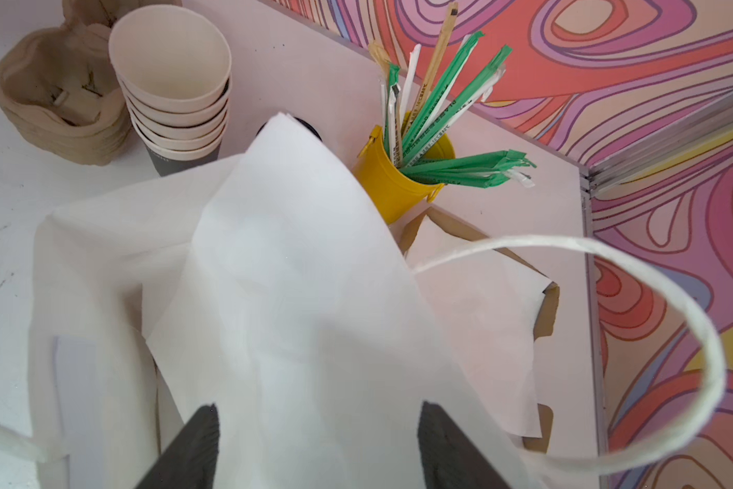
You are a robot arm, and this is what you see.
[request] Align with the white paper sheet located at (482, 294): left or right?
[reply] right
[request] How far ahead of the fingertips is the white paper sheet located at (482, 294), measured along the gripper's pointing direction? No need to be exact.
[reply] about 30 cm
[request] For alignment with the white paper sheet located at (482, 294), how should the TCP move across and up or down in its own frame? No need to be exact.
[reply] right by 21 cm, down by 18 cm
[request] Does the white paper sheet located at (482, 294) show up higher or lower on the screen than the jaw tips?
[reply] higher
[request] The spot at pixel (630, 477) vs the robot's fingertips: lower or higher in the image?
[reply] lower
